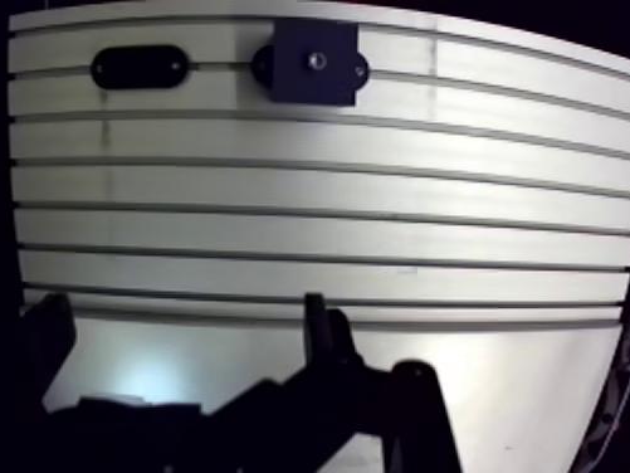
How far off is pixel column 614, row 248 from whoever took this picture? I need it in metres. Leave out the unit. 0.552
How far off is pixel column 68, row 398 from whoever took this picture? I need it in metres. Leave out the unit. 0.537
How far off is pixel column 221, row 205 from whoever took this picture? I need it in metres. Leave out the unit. 0.505
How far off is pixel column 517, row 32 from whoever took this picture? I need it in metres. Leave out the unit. 0.474
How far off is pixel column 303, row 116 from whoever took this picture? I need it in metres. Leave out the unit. 0.487
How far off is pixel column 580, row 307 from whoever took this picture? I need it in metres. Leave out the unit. 0.570
